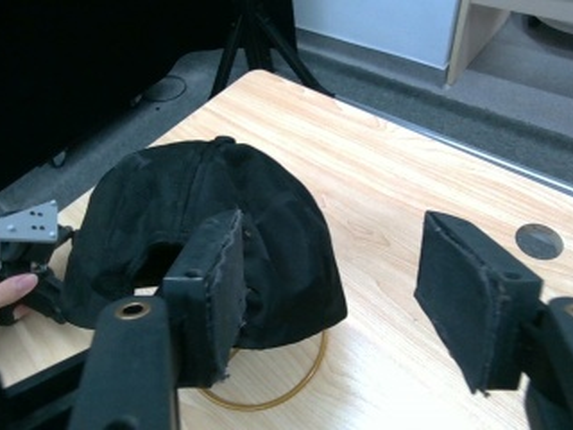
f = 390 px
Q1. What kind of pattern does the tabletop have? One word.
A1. Woodgrain

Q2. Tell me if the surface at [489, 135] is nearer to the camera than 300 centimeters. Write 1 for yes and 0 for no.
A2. 1

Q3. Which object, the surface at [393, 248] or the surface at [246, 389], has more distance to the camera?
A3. The surface at [393, 248].

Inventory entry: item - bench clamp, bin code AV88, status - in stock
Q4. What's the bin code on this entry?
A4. AV88

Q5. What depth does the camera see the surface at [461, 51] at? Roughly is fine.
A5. Looks like 145 centimeters.

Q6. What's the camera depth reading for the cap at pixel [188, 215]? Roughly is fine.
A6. Maybe 21 centimeters.

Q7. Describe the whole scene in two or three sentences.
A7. A gripper with two dark padded jaws is over a light wood-look table with a black cap on it, and part of a thin gold-coloured ring shows beneath the cap. At the left edge, someone's fingers are next to a black device with a metal plate. Behind the table are a grey floor, black tripod-like legs and some pale furniture.

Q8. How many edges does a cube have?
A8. 12 edges

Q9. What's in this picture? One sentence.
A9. A black cap lies on a light wooden table, seen between the two dark jaws of a gripper.

